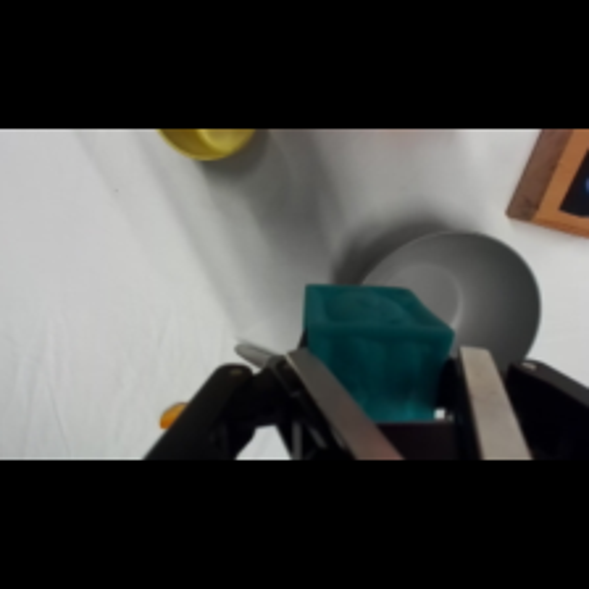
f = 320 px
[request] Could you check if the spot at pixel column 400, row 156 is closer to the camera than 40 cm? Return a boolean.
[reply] True
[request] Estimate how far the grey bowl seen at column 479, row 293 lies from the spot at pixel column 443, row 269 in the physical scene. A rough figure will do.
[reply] 0.04 m.
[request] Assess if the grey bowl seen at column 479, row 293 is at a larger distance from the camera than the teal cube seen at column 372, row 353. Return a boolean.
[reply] True
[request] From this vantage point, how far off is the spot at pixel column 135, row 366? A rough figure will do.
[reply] 0.37 m.
